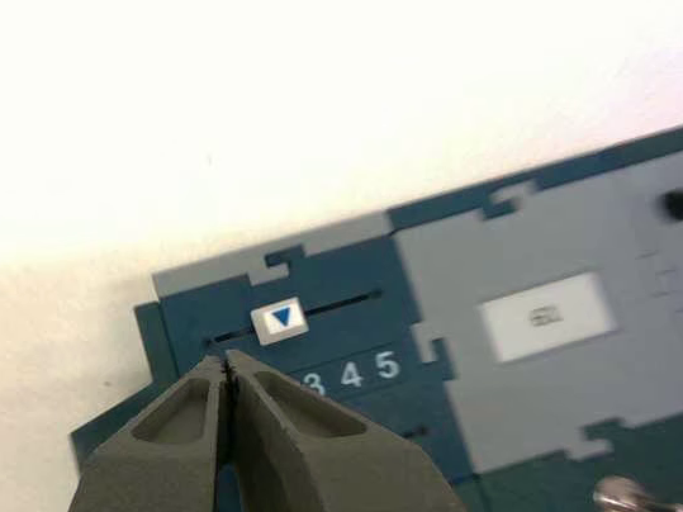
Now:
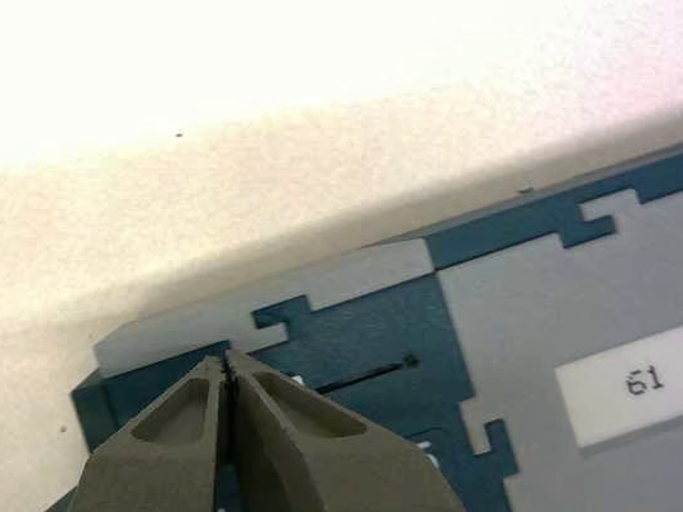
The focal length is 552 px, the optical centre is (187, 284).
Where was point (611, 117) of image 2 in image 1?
[544, 155]
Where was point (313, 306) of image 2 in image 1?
[306, 253]
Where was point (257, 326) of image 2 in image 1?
[267, 265]
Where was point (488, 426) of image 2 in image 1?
[433, 342]
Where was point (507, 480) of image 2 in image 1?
[448, 383]
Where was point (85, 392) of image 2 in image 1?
[145, 309]
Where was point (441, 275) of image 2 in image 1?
[398, 235]
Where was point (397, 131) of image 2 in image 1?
[378, 160]
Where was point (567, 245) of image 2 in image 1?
[486, 217]
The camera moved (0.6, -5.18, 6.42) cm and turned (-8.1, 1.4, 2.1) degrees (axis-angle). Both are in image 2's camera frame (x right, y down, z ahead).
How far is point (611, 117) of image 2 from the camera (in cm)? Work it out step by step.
Match in image 1: (544, 155)
Lens distortion: small
Without the rotation = (544, 155) rotated by (8.1, -1.4, -2.1) degrees = (534, 59)
Parallax in x = 534 - 611 = -77 px
Pixels from centre = 534 - 187 = 347 px
Depth = (focal length * move right - pixels from centre * move ahead) / parallax = (552 * 0.6 - 347 * 6.42) / (-77) = (331.2 - 2227.74) / (-77) = -1896.54 / (-77) = 24.6 cm
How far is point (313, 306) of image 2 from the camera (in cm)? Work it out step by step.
Match in image 1: (306, 253)
Lens distortion: small
Without the rotation = (306, 253) rotated by (8.1, -1.4, -2.1) degrees = (291, 170)
Parallax in y = 170 - 306 = -136 px
Pixels from centre = 170 - 284 = -114 px
Depth = (focal length * move down - pixels from centre * move ahead) / parallax = (552 * (-5.18) - (-114) * 6.42) / (-136) = (-2859.36 - (-731.88)) / (-136) = -2127.48 / (-136) = 15.6 cm
